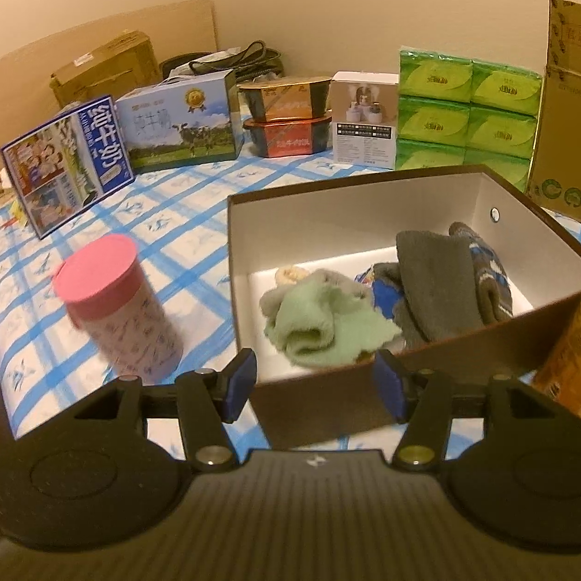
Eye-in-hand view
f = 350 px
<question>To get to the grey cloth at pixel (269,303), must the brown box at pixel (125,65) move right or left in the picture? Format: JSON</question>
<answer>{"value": "right"}</answer>
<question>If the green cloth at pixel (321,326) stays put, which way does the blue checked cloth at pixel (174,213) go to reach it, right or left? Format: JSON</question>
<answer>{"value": "right"}</answer>
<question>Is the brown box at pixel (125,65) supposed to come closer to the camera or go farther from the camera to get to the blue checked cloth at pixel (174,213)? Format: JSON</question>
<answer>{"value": "closer"}</answer>
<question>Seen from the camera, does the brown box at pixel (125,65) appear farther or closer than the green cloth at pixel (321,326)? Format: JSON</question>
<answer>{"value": "farther"}</answer>
